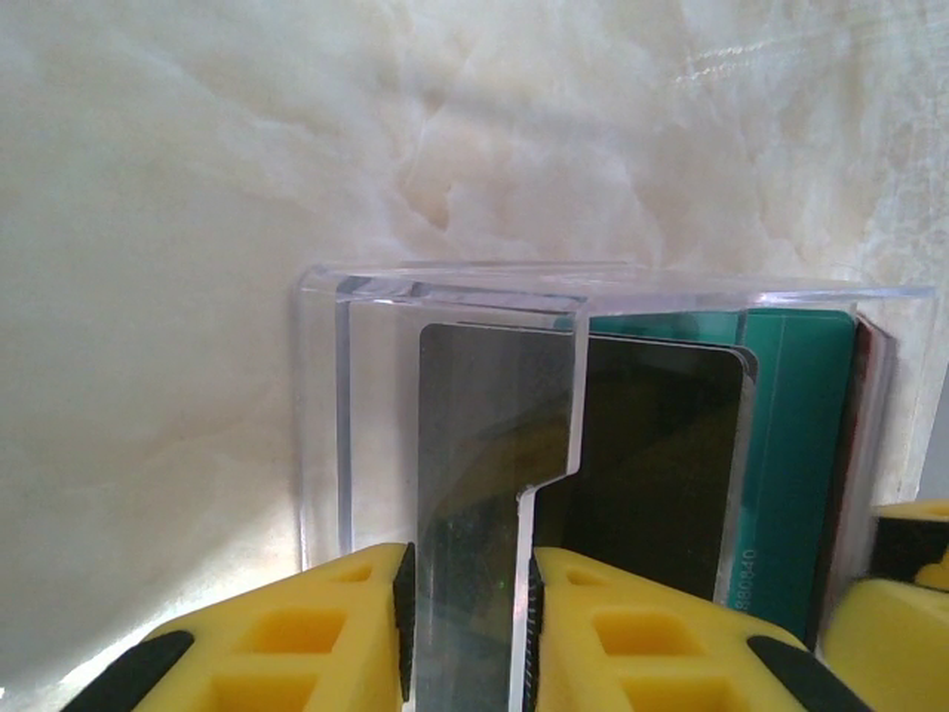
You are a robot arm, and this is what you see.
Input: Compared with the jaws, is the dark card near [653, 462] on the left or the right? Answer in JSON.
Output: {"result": "right"}
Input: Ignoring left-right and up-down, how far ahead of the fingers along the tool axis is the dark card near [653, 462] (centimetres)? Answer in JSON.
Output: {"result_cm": 0.6}
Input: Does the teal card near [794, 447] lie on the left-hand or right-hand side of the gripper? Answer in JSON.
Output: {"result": "right"}
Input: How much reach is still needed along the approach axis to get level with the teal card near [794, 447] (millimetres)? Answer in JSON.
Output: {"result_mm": 22}
